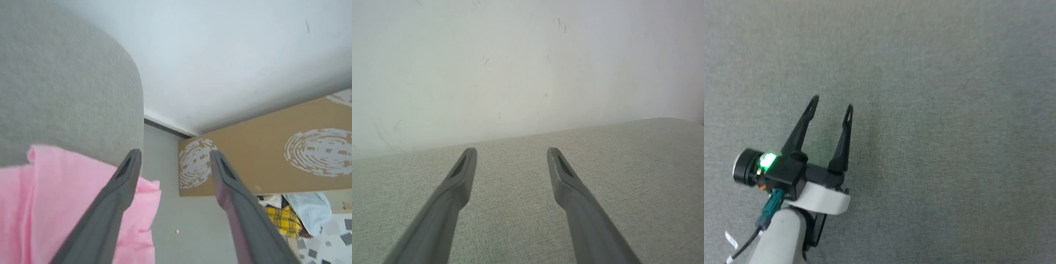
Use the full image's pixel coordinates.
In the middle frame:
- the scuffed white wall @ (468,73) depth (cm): 38.0
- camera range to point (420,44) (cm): 32.2
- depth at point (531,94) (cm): 46.3
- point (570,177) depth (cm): 7.9
